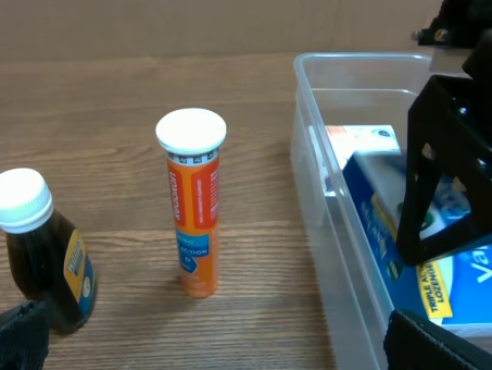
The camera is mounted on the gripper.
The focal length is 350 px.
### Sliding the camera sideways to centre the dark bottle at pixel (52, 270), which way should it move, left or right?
left

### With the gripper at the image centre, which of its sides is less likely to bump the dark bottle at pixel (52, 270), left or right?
right

